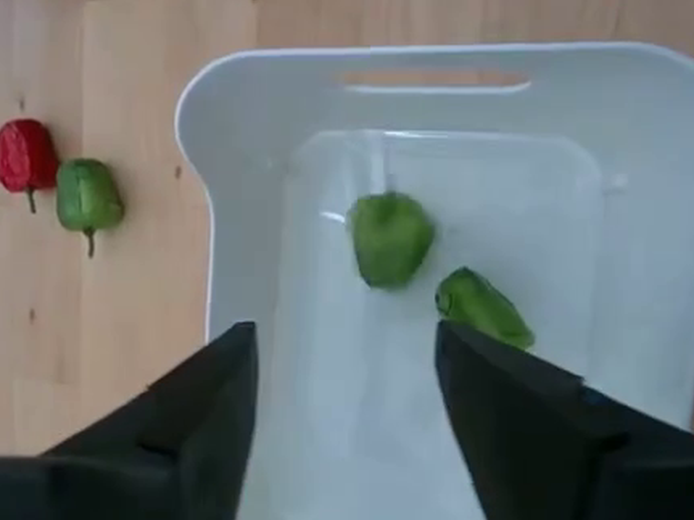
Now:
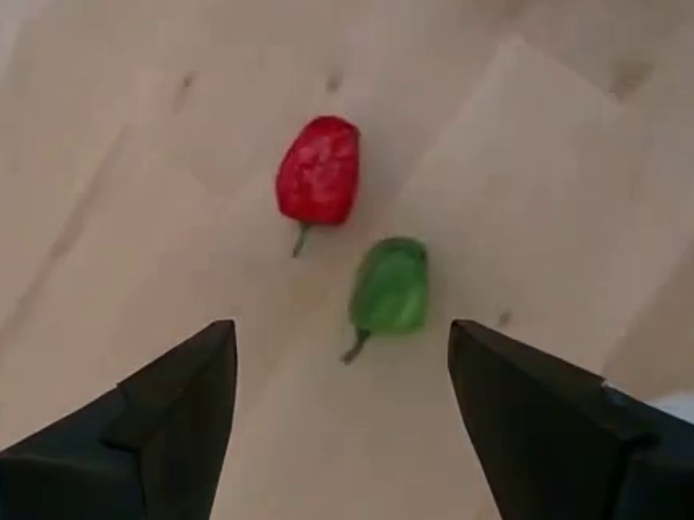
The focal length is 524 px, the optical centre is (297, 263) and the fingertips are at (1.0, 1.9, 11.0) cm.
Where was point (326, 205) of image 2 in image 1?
[21, 172]
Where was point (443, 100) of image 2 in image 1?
[74, 68]
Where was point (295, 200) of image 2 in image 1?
[9, 179]
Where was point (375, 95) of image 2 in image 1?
[44, 94]
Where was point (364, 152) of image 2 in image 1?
[50, 129]
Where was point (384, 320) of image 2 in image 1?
[76, 216]
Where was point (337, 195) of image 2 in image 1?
[25, 163]
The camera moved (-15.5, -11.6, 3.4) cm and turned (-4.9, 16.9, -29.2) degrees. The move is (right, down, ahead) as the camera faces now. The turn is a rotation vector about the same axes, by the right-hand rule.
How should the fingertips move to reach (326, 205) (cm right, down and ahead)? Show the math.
Same point in image 1: (21, 172)
Lens distortion: small
Without the rotation = (21, 172) rotated by (4.9, -16.9, 29.2) degrees = (-104, -100)
Shift in x = -104 − 326 = -430 px
Pixels from centre = -104 − 297 = -401 px
Depth = (focal length × move right − pixels from centre × move ahead) / shift = (524 × (-15.5) − (-401) × 3.4) / (-430) = (-8122 − (-1363.4)) / (-430) = -6758.6 / (-430) = 15.7 cm
Right of the camera = (x − centre x) × depth / focal length = (326 − 297) × 15.7 / 524 = 0.9 cm
Down from the camera = (y − centre y) × depth / focal length = (205 − 263) × 15.7 / 524 = -1.7 cm
Offset = (right, down, depth) − fingertips = (0.9, -1.7, 15.7) − (1.0, 1.9, 11.0) = (-0.1, -3.6, 4.7) cm
Between the fingers? no
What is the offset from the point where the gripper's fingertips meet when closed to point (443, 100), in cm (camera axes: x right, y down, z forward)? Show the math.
Same point in image 1: (74, 68)
Lens distortion: small
Without the rotation = (74, 68) rotated by (4.9, -16.9, 29.2) degrees = (25, -167)
Shift in x = 25 − 443 = -418 px
Pixels from centre = 25 − 297 = -272 px
Depth = (focal length × move right − pixels from centre × move ahead) / shift = (524 × (-15.5) − (-272) × 3.4) / (-418) = (-8122 − (-924.8)) / (-418) = -7197.2 / (-418) = 17.2 cm
Right of the camera = (x − centre x) × depth / focal length = (443 − 297) × 17.2 / 524 = 4.8 cm
Down from the camera = (y − centre y) × depth / focal length = (100 − 263) × 17.2 / 524 = -5.4 cm
Offset = (right, down, depth) − fingertips = (4.8, -5.4, 17.2) − (1.0, 1.9, 11.0) = (3.8, -7.3, 6.2) cm
Between the fingers? no
